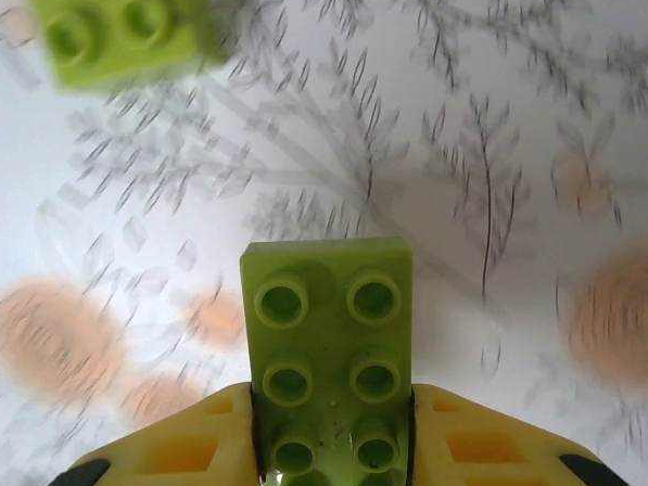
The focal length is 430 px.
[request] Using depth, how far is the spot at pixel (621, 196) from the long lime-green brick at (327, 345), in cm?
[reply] 8.5 centimetres
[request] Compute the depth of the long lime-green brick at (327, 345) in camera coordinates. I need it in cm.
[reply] 7.9 centimetres
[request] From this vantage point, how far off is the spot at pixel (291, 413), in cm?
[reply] 8.2 centimetres
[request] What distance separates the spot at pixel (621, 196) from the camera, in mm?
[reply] 105 millimetres
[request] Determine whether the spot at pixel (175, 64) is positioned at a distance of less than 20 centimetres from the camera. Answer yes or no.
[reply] yes
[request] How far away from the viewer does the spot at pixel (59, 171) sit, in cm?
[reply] 11.4 centimetres
